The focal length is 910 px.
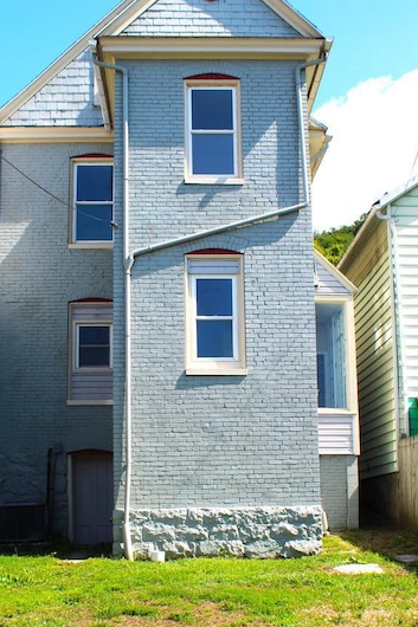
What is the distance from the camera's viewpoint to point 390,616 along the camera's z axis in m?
8.09

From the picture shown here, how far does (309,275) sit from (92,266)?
17.9 feet

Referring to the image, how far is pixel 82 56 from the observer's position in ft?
64.1

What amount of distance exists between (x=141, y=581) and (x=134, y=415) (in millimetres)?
3337

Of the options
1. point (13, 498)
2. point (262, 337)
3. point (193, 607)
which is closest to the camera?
point (193, 607)

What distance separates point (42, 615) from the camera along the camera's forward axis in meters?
8.37

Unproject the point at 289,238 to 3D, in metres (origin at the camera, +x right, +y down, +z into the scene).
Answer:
(1.23, -1.14, 14.07)

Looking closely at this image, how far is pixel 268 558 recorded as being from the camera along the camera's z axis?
41.5 feet

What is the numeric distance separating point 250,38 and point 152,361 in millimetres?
5326

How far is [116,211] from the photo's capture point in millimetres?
14165

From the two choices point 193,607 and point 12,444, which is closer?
point 193,607

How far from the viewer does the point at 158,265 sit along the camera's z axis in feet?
45.1

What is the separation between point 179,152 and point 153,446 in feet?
15.1

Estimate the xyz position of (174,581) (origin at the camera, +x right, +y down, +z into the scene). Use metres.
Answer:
(-0.39, 3.09, 10.22)

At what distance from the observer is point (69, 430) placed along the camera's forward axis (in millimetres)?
16996

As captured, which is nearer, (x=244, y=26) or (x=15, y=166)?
(x=244, y=26)

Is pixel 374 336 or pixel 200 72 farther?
pixel 374 336

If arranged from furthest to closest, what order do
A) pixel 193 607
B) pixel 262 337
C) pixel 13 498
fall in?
pixel 13 498 > pixel 262 337 > pixel 193 607

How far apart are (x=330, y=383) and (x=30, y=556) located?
24.4ft

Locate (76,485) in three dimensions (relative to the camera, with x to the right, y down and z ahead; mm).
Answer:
(-2517, 3267, 16911)

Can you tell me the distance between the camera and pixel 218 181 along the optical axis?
14.2 m

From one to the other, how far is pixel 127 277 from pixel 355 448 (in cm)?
522

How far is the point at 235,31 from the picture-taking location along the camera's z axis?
1473cm
